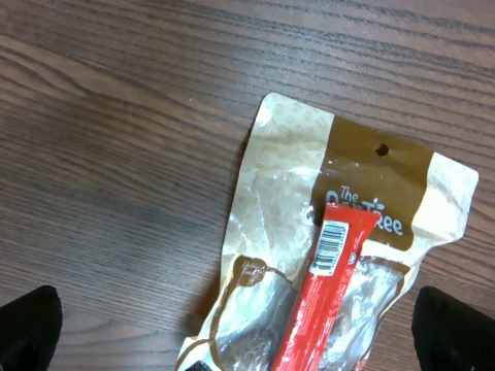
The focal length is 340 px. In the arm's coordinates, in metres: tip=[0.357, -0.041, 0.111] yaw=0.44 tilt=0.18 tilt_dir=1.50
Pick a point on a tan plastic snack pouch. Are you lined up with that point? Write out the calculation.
Tan plastic snack pouch: at (319, 160)
Going straight down, the gripper lands at: (214, 183)
Error right in the image: about 0.062 m
Error up in the image: about 0.016 m
Image right, in the arm's axes = (cos(yaw), sin(yaw)) = (cos(0.44), sin(0.44)) = (0.905, 0.426)
Image up, in the arm's axes = (-sin(yaw), cos(yaw)) = (-0.426, 0.905)
Move = error right * image right + error up * image up = 0.062 * (0.905, 0.426) + 0.016 * (-0.426, 0.905) = (0.049, 0.041) m
New position = tip + move = (0.357, -0.041) + (0.049, 0.041) = (0.406, 0.000) m
Length of the move = sqrt(0.049^2 + 0.041^2) = 0.064 m
Lined up (within 0.02 m)? 0.064 >= 0.02, so no
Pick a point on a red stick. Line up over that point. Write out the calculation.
Red stick: at (349, 223)
Going straight down, the gripper lands at: (214, 183)
Error right in the image: about 0.075 m
Error up in the image: about -0.015 m
Image right, in the arm's axes = (cos(yaw), sin(yaw)) = (cos(0.44), sin(0.44)) = (0.905, 0.426)
Image up, in the arm's axes = (-sin(yaw), cos(yaw)) = (-0.426, 0.905)
Move = error right * image right + error up * image up = 0.075 * (0.905, 0.426) + (-0.015) * (-0.426, 0.905) = (0.074, 0.018) m
New position = tip + move = (0.357, -0.041) + (0.074, 0.018) = (0.431, -0.023) m
Length of the move = sqrt(0.074^2 + 0.018^2) = 0.076 m
Already lined up (within 0.02 m)? 0.076 >= 0.02, so no
